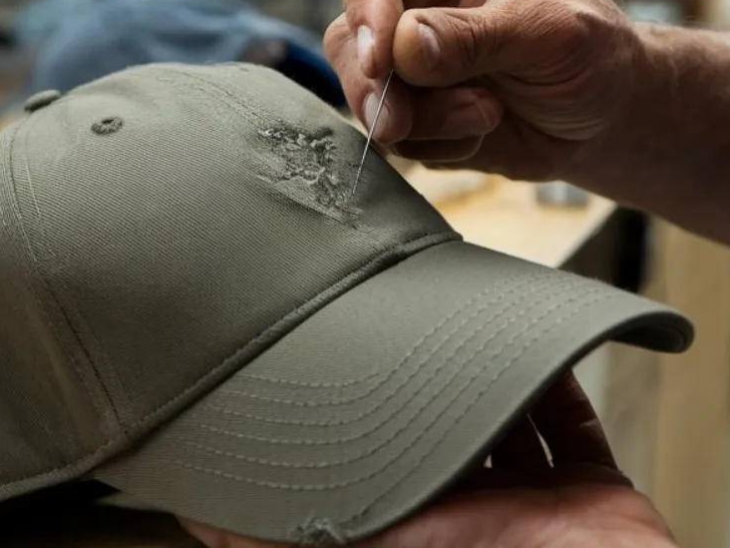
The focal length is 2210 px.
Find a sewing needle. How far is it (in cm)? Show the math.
Pixel: (372, 132)
Edge pixels: (351, 196), (392, 69)
Apparent span = √((392 - 351)² + (196 - 69)²) = 133 px
Actual span ≈ 4.2 cm
Depth = focal length · actual span / apparent span = 2210 · 4.2 / 133 = 69.8 cm
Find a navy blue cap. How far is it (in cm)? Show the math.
Pixel: (161, 36)
Edge pixels: (18, 26), (319, 49)
Apparent span = √((319 - 18)² + (49 - 26)²) = 302 px
Actual span ≈ 15.3 cm
Depth = focal length · actual span / apparent span = 2210 · 15.3 / 302 = 112.0 cm
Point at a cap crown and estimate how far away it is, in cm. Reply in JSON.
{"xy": [122, 274], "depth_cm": 63.7}
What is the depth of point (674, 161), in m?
0.821
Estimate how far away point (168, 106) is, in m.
0.683
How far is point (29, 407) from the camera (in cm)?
64.4
